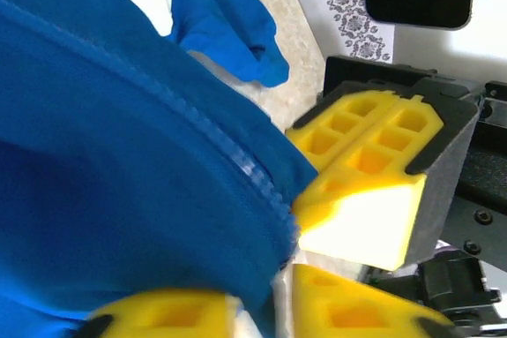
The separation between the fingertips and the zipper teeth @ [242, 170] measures 0.03 metres.
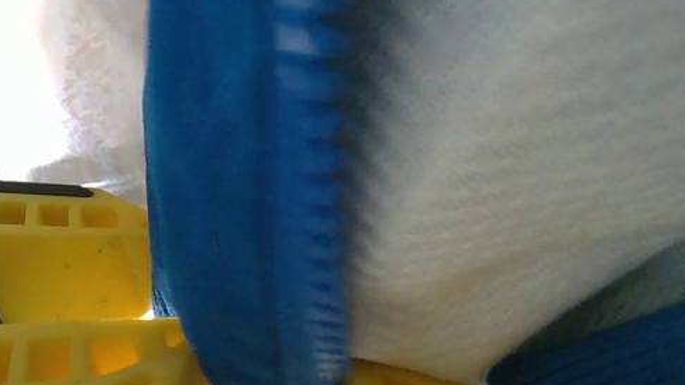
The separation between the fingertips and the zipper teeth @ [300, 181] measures 0.04 metres.
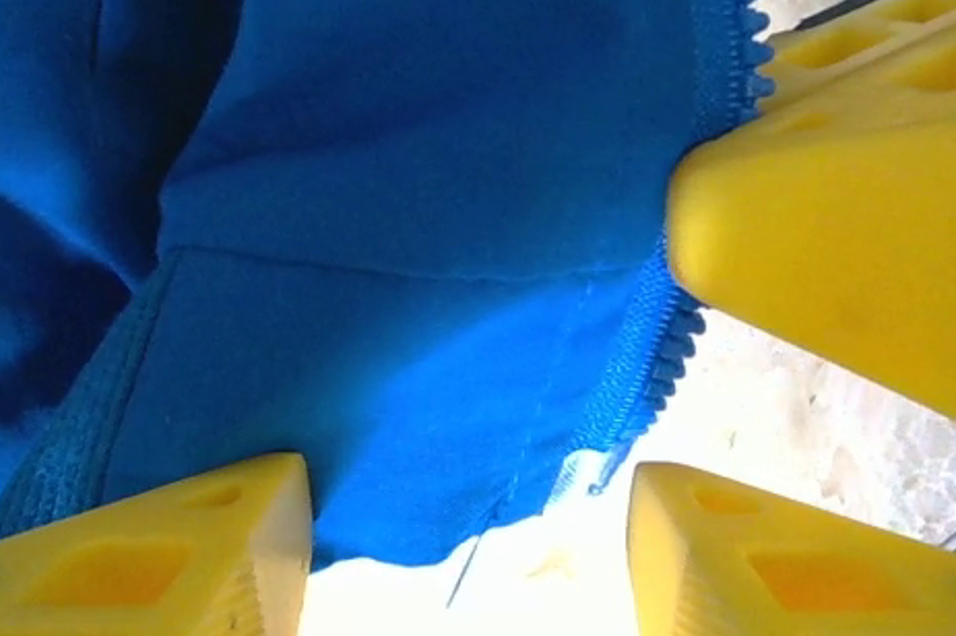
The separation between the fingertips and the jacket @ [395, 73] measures 0.05 metres.
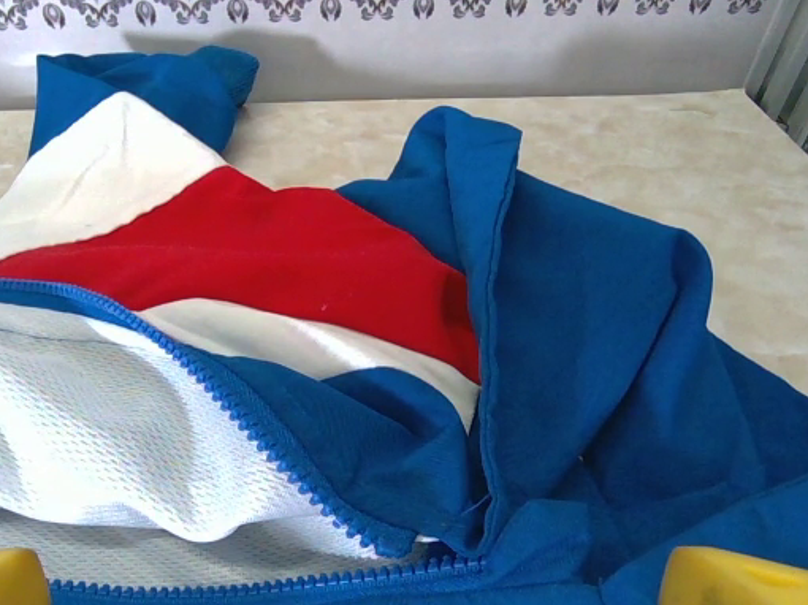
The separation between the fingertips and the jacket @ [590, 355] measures 0.13 metres.
